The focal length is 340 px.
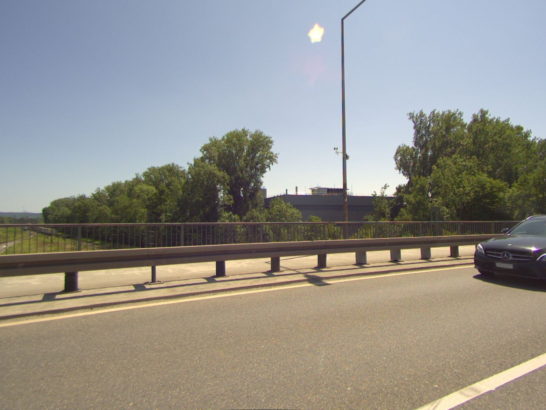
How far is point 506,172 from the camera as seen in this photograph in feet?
209

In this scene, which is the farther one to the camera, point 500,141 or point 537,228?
point 500,141

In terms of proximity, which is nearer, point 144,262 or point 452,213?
point 144,262

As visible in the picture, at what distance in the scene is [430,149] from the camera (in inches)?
2984

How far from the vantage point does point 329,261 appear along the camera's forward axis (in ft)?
29.5

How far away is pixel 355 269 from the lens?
26.1ft

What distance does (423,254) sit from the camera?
10185mm

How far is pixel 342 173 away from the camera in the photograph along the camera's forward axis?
1262 centimetres

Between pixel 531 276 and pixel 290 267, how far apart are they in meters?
5.50

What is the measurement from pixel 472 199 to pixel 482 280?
55596 mm

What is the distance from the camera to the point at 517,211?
50.9 metres

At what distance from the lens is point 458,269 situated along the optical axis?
8506mm

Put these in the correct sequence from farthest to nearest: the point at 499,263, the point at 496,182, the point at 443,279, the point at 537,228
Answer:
the point at 496,182, the point at 537,228, the point at 499,263, the point at 443,279

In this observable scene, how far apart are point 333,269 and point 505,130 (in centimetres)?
7748

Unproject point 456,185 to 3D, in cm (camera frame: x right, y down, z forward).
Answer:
(2847, -298, 5298)

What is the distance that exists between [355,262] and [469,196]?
56.1 m

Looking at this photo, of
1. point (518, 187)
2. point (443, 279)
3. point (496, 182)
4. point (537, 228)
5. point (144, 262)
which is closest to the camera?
point (144, 262)

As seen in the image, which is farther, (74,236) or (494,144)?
(494,144)

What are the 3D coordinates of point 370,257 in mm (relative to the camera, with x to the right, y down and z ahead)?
(2842, 1476, 9883)

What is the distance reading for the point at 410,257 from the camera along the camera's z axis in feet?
32.7

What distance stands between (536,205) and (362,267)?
181 ft

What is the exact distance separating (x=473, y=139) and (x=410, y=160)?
13242 mm

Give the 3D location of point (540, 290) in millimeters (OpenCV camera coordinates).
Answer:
(5083, 1563, 6506)
